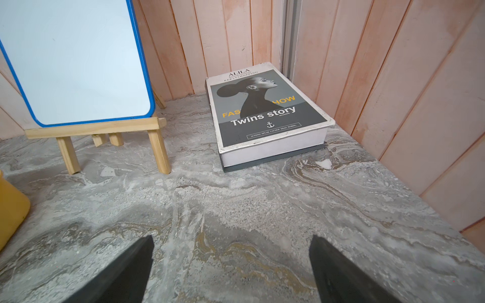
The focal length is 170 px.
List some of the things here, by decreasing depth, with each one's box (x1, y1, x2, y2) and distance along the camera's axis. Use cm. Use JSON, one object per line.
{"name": "gray hardcover book", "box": [206, 63, 335, 171], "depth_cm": 28.6}
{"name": "small wooden easel", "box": [25, 117, 171, 175], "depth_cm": 24.4}
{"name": "whiteboard with blue frame", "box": [0, 0, 155, 127], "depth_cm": 23.8}

